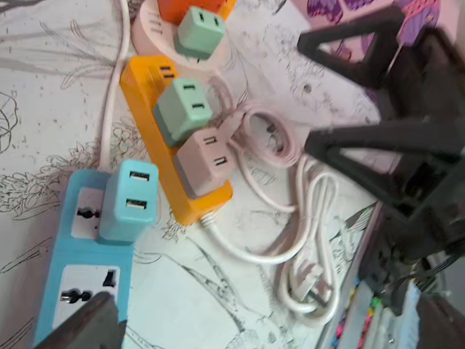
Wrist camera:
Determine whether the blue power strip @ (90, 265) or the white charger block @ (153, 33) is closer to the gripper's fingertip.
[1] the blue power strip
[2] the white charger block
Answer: 1
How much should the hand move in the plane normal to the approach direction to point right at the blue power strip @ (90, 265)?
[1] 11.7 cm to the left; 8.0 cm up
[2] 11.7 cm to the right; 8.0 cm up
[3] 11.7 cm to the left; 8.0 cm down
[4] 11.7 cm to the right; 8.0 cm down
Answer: 3
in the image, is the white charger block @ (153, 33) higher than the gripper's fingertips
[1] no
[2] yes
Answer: 2
